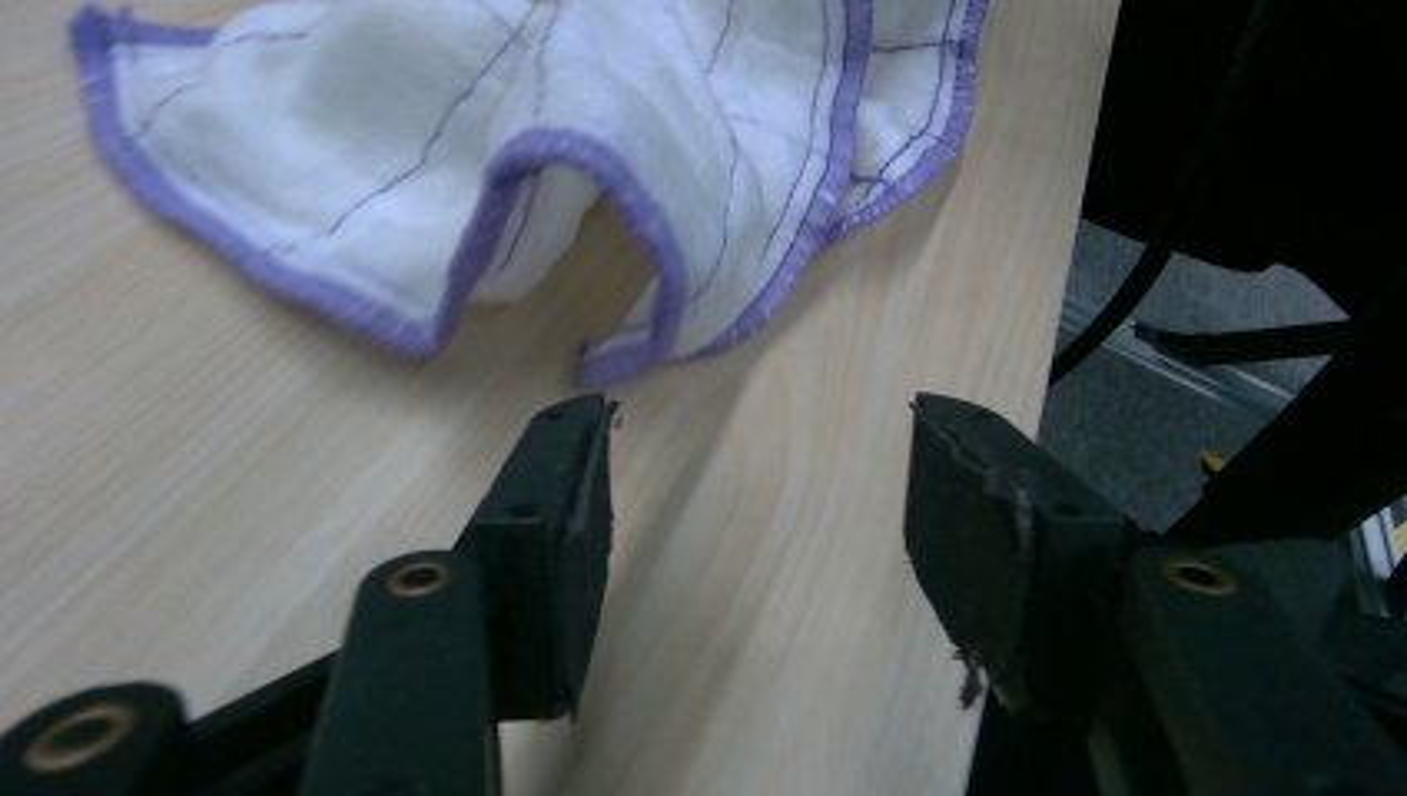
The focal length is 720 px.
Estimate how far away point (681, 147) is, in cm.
12.2
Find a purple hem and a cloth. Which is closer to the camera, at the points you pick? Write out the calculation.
Purple hem: at (934, 157), depth ≈ 18.3 cm
Cloth: at (383, 140), depth ≈ 15.7 cm
Compare the depths: 15.7 < 18.3
Answer: cloth
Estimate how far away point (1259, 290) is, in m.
1.194
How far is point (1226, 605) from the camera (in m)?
0.061
